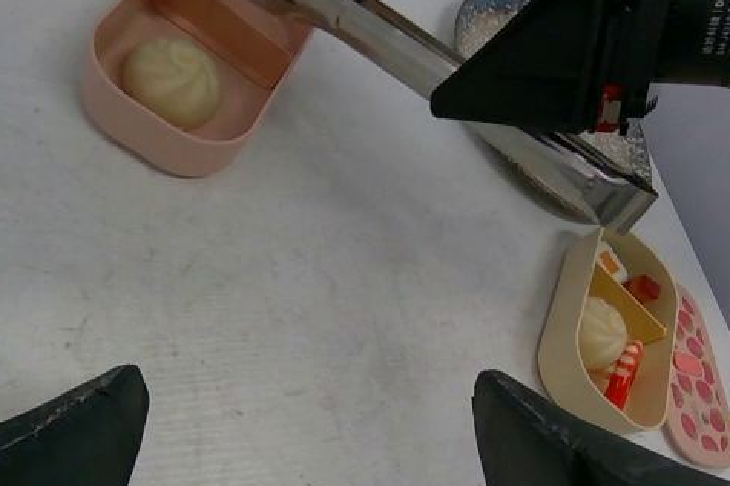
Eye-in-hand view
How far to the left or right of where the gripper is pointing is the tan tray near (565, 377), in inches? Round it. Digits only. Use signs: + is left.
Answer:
-7
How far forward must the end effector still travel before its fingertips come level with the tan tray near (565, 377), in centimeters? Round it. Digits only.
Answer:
16
